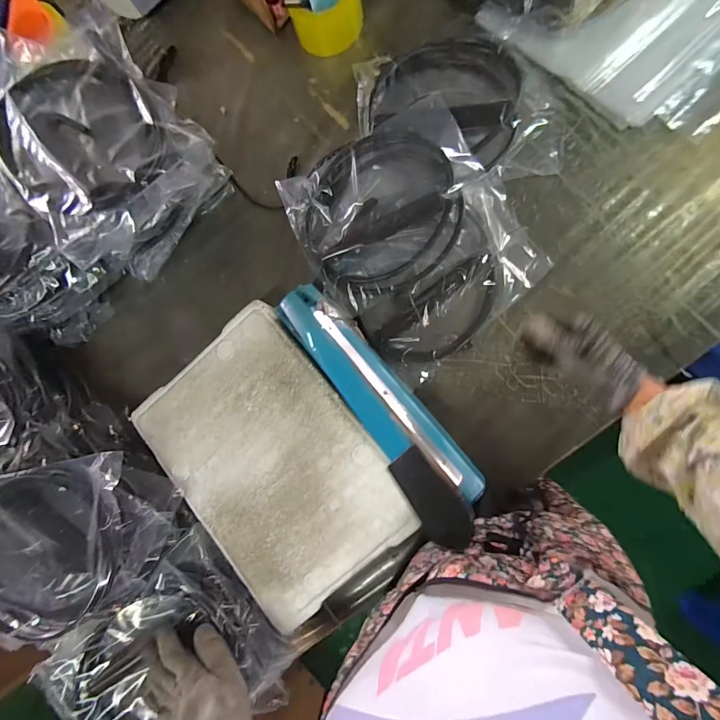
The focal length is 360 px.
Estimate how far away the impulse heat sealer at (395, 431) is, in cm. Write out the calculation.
Edge pixels: (300, 286), (470, 538)
Actual span ≈ 41.4 cm
Span in the image = sqrt((470 - 300)^2 + (538 - 286)^2) = 304 px
Distance = focal length * actual span / span in the image = 360 * 41.4 / 304 = 49.0 cm
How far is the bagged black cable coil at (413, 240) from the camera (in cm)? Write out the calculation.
Edge pixels: (351, 141), (467, 343)
Actual span ≈ 35.6 cm
Span in the image = sqrt((467 - 351)^2 + (343 - 141)^2) = 233 px
Distance = focal length * actual span / span in the image = 360 * 35.6 / 233 = 55.0 cm
